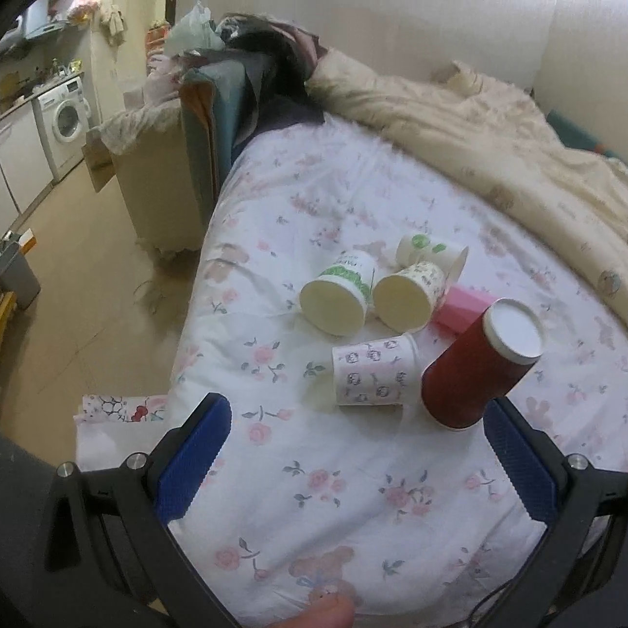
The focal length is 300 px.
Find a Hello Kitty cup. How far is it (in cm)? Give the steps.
Position in the image: (380, 371)
Endpoints: (333, 374), (421, 368)
Apparent span = √((421 - 333)² + (374 - 368)²) = 88 px
Real span ≈ 7.4 cm
Distance from the camera = focal length × real span / apparent span = 300 × 7.4 / 88 = 25.2 cm
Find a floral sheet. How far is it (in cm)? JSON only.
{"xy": [396, 511], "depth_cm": 21.5}
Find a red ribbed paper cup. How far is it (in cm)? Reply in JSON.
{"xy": [496, 351], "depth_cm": 20.6}
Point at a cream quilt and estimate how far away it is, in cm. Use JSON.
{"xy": [471, 126], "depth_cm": 73.5}
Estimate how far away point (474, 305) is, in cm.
32.9
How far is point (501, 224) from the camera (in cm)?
53.3
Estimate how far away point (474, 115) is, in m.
0.932
